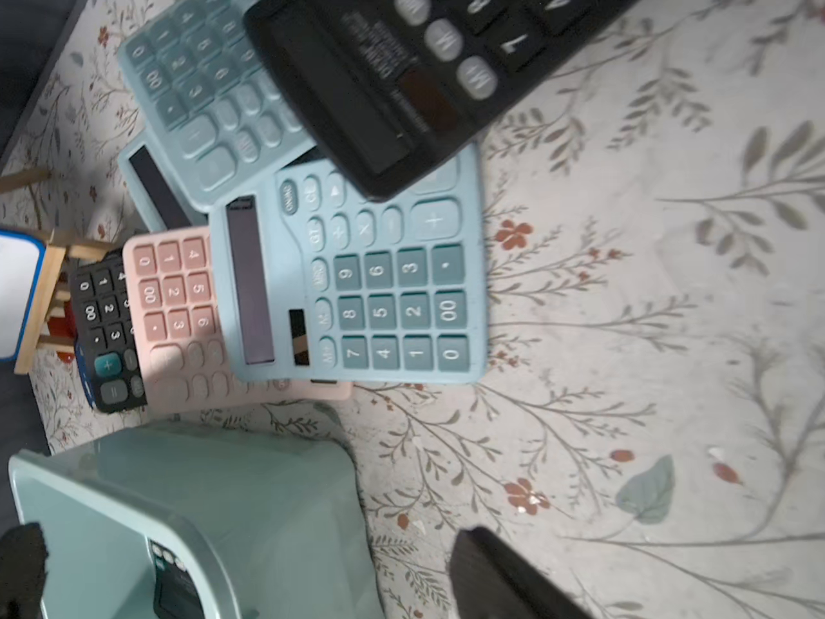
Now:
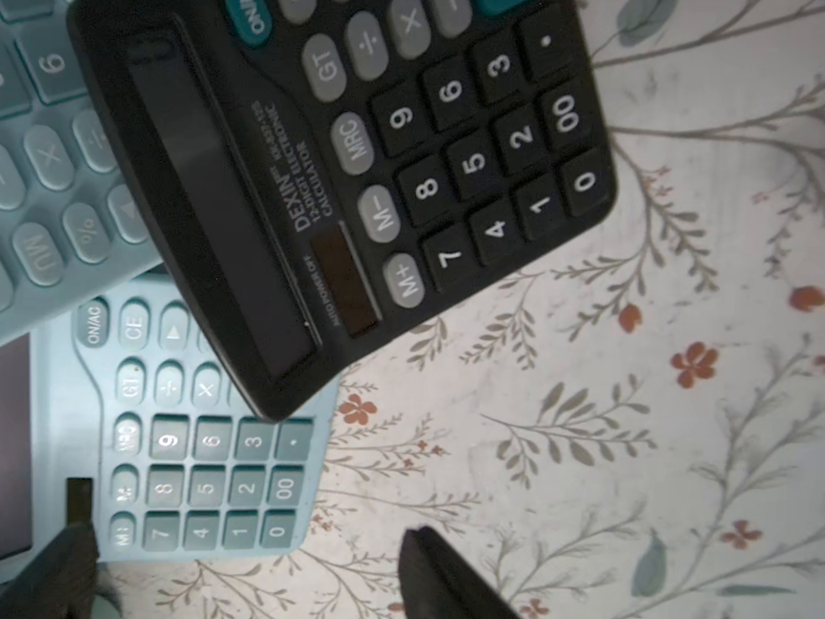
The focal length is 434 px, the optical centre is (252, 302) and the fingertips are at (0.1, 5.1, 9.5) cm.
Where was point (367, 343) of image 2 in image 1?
[455, 136]
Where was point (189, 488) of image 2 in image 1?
[368, 315]
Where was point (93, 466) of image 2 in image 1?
[302, 300]
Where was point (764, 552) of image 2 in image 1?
out of view
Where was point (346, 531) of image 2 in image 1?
[535, 365]
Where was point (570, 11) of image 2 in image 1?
out of view
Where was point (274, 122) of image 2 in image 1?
[357, 20]
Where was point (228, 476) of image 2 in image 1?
[397, 303]
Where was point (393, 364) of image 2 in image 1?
[536, 179]
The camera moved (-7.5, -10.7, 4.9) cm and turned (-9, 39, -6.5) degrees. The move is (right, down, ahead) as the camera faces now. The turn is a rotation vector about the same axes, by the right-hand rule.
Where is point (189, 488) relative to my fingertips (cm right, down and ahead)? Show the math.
In image 1: (368, 315)
Lens distortion: small
Without the rotation = (368, 315) rotated by (9, -39, 6.5) degrees = (60, 238)
Shift in y = 238 - 488 = -250 px
Pixels from centre = 238 - 302 = -64 px
Depth = (focal length * move down - pixels from centre * move ahead) / shift = (434 * (-10.7) - (-64) * 4.9) / (-250) = (-4643.8 - (-313.6)) / (-250) = -4330.2 / (-250) = 17.3 cm
Right of the camera ~ -2.5 cm
Down from the camera ~ 6.9 cm
From the fingertips = (right, down, depth) - fingertips = (-2.5, 6.9, 17.3) - (0.1, 5.1, 9.5) = (-2.6, 1.8, 7.8) cm
Between the fingers? no
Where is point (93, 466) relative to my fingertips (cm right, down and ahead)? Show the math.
In image 1: (302, 300)
Lens distortion: small
Without the rotation = (302, 300) rotated by (9, -39, 6.5) degrees = (-21, 209)
Shift in y = 209 - 466 = -257 px
Pixels from centre = 209 - 302 = -93 px
Depth = (focal length * move down - pixels from centre * move ahead) / shift = (434 * (-10.7) - (-93) * 4.9) / (-257) = (-4643.8 - (-455.7)) / (-257) = -4188.1 / (-257) = 16.3 cm
Right of the camera ~ -6.0 cm
Down from the camera ~ 5.7 cm
From the fingertips = (right, down, depth) - fingertips = (-6.0, 5.7, 16.3) - (0.1, 5.1, 9.5) = (-6.1, 0.6, 6.8) cm
Between the fingers? no
